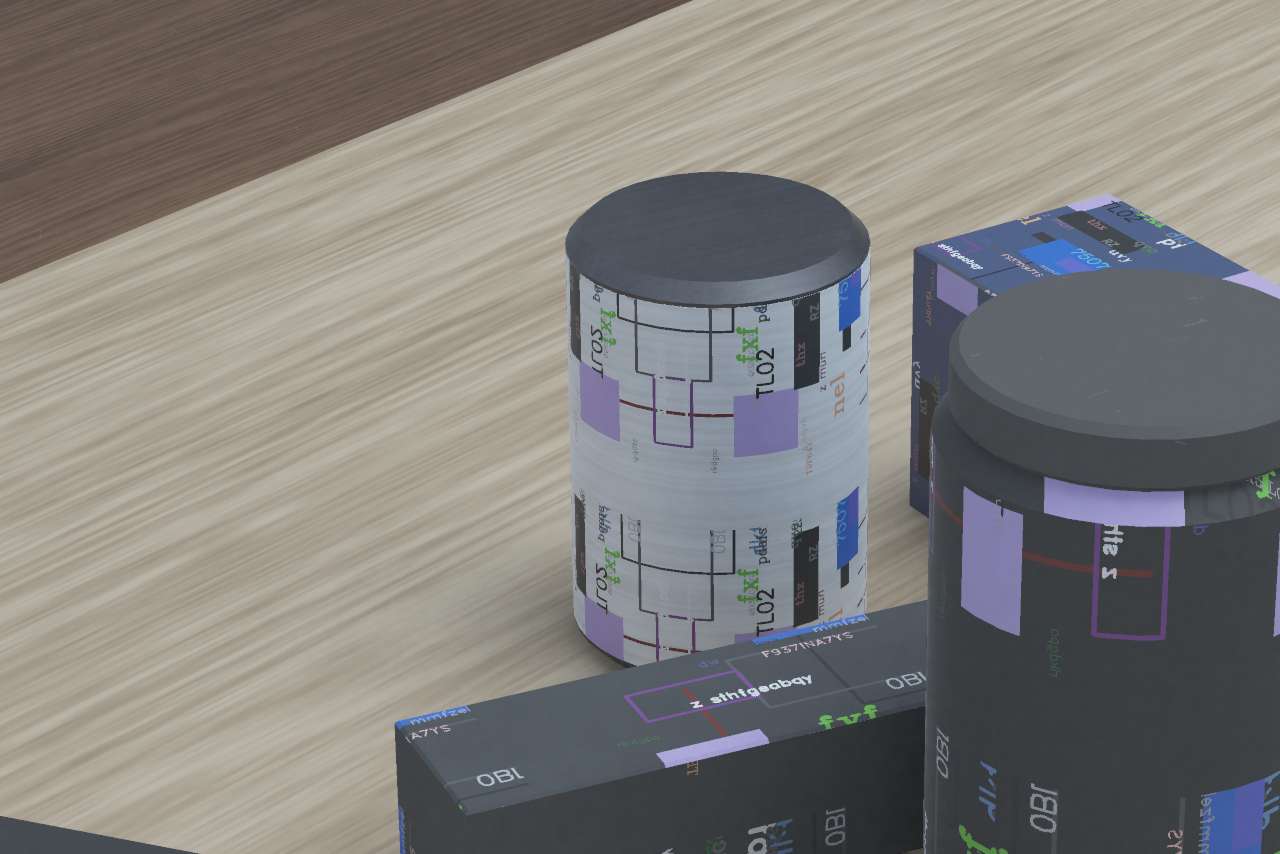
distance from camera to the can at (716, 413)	1.0m
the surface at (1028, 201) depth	1.3m
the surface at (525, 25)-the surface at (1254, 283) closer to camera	the surface at (1254, 283)
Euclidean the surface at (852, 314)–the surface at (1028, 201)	0.3m
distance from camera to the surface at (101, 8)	3.2m
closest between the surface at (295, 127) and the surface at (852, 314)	the surface at (852, 314)
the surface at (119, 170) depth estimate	2.9m
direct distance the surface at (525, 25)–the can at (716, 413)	2.1m
